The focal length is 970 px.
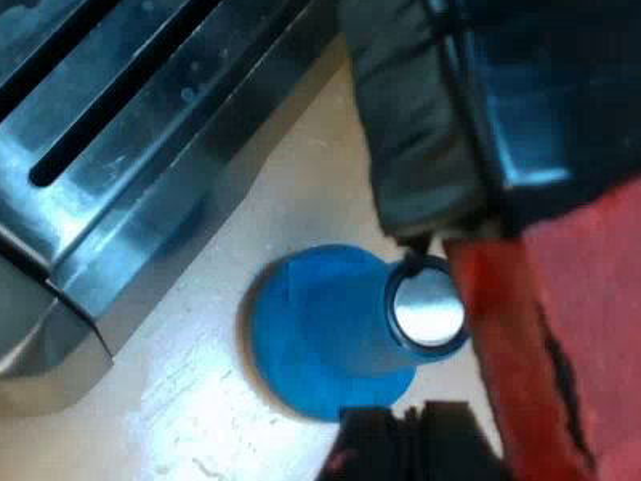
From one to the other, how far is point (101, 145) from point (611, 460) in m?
0.153

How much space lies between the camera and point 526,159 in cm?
8.4

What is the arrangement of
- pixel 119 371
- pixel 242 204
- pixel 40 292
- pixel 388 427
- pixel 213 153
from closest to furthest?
pixel 388 427 → pixel 40 292 → pixel 213 153 → pixel 119 371 → pixel 242 204

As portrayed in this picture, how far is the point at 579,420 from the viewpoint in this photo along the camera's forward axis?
85 millimetres

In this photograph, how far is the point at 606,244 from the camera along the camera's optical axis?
87mm

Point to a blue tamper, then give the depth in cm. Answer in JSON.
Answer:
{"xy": [332, 334], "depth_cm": 24.7}

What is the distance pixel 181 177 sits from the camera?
0.220m

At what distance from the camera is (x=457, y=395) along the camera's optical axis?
0.958 feet

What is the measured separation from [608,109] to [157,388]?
7.70 inches

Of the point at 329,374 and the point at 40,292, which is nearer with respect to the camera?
the point at 40,292

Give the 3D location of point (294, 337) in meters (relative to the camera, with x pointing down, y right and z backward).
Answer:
(0.026, -0.007, -0.261)

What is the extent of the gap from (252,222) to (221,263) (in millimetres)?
15

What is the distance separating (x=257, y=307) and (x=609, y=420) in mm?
187

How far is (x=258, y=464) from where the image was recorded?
26.7 cm

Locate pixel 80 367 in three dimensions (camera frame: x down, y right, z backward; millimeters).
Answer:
(28, -53, -221)

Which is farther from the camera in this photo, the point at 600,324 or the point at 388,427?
the point at 388,427

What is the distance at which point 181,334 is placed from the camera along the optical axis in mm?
268

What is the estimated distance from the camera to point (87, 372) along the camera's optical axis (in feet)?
0.746
